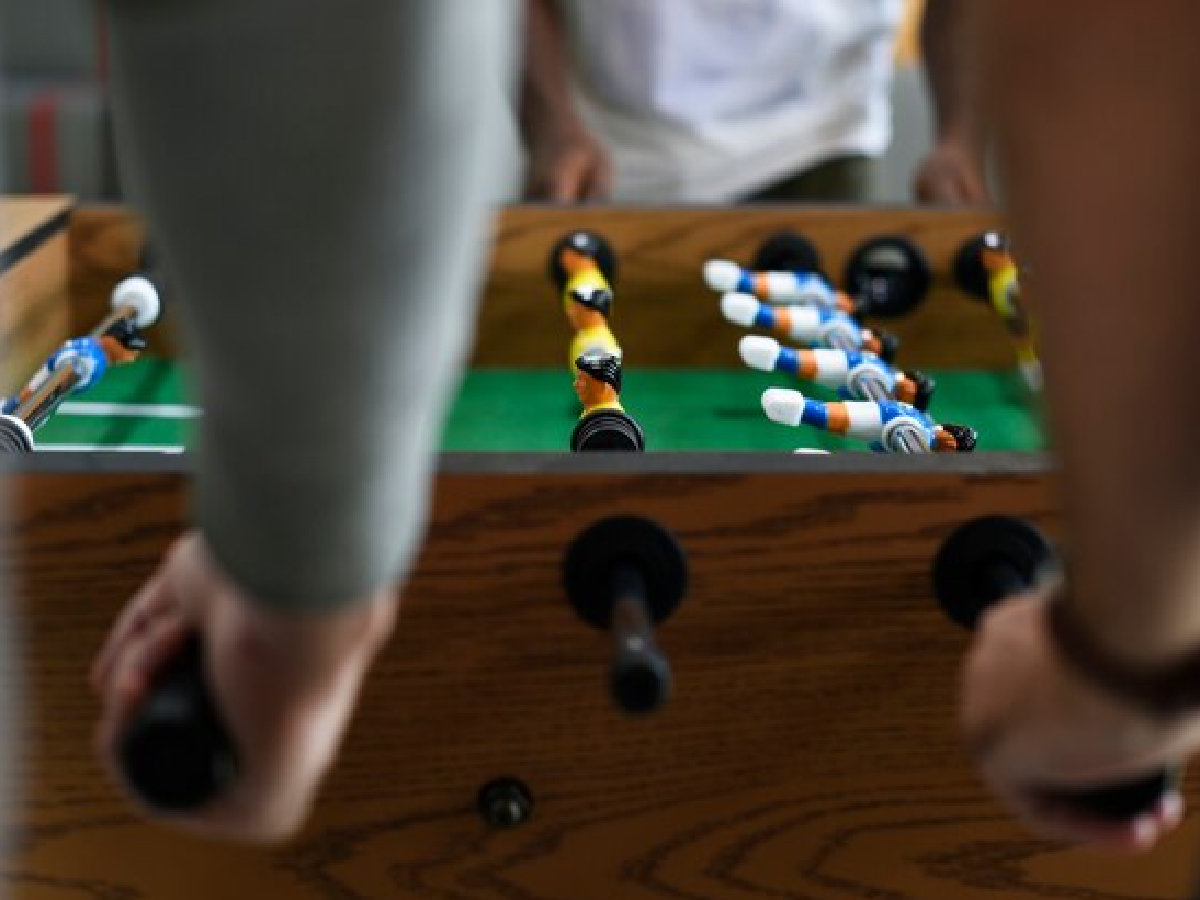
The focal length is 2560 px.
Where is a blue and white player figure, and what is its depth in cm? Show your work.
Location: (869, 422)
Endpoints: (760, 402), (977, 442)
Size in the image = √((977 − 760)² + (442 − 402)²) = 221 px
Physical size ≈ 10.5 cm
Distance from the camera = focal length × physical size / size in the image = 2560 × 10.5 / 221 = 121.6 cm
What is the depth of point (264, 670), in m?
0.831
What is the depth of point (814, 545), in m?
1.037
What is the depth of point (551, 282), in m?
1.475
